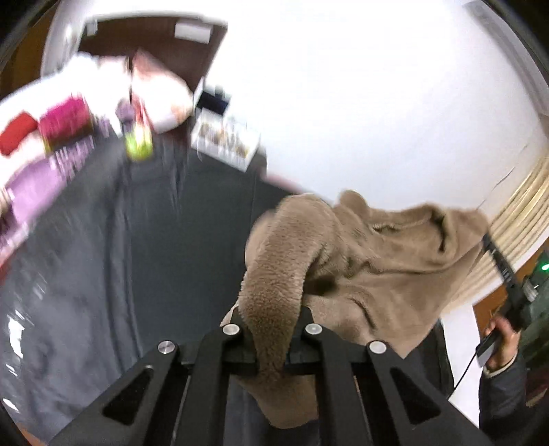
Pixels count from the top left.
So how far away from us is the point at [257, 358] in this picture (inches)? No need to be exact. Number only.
3
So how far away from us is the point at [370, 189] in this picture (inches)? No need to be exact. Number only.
43
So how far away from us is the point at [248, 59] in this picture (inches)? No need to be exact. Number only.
32
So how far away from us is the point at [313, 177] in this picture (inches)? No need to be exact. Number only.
45
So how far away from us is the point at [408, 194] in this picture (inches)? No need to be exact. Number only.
41
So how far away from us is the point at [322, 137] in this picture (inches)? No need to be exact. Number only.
39
